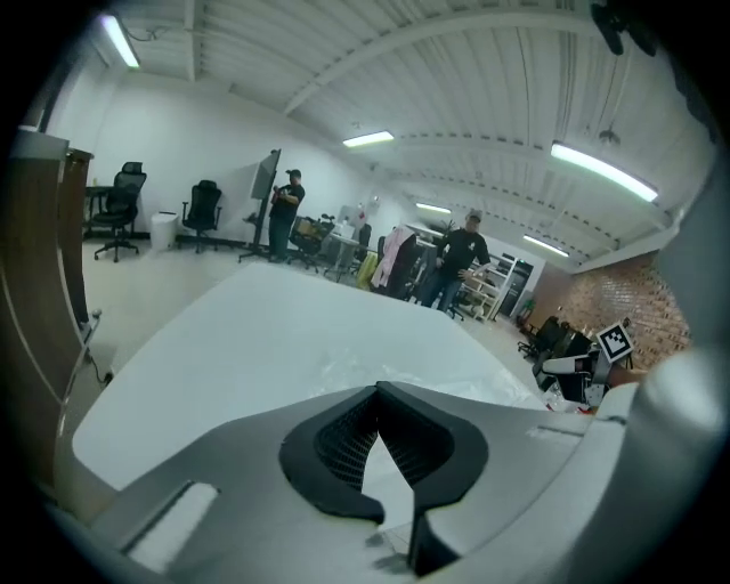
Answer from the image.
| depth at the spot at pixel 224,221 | 247 cm. |
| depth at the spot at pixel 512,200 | 252 cm. |
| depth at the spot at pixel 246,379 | 17 cm. |
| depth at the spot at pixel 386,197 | 461 cm. |
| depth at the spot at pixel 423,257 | 276 cm. |
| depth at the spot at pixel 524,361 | 258 cm. |
